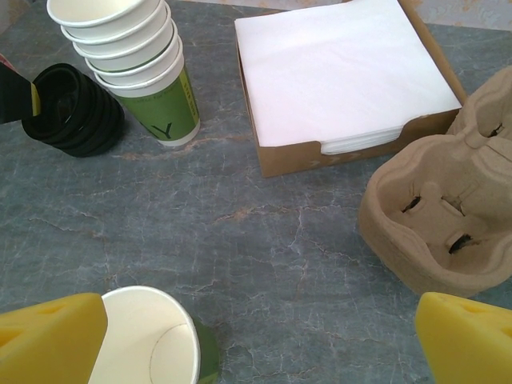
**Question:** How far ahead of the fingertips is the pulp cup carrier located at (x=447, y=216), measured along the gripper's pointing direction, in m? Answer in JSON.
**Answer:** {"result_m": 0.15}

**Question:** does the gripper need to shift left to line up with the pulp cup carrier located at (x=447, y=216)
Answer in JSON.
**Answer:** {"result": false}

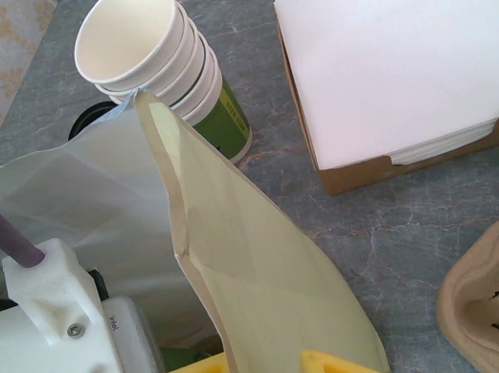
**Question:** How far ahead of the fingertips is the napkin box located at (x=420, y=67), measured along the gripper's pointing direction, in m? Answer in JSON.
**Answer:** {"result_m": 0.27}

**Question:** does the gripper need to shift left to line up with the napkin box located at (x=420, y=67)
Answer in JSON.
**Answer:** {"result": false}

